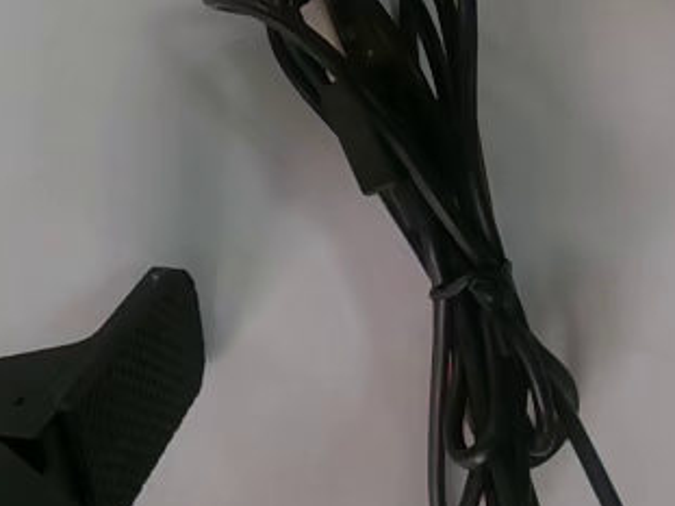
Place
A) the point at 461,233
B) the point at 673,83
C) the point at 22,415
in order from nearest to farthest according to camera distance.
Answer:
the point at 22,415 → the point at 461,233 → the point at 673,83

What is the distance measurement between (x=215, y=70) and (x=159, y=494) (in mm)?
76

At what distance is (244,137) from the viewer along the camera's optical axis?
175 mm

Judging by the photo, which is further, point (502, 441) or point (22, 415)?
point (502, 441)

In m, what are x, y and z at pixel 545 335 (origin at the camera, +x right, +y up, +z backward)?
(0.044, -0.017, -0.196)

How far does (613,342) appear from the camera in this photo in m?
0.201

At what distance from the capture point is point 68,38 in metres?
0.165

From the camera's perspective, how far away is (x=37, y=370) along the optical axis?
11.8 centimetres

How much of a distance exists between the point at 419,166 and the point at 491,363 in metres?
0.038

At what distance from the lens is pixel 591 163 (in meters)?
0.199

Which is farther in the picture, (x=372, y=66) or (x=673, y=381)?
(x=673, y=381)

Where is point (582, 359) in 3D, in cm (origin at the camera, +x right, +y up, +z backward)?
(5.2, -2.3, -19.9)

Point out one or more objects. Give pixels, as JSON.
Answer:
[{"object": "thin cord", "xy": [461, 289]}]

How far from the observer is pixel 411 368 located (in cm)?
18.7

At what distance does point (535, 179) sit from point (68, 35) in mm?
94

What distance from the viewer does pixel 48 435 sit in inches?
4.28

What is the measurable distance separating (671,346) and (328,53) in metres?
0.104

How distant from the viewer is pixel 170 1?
17.1 cm
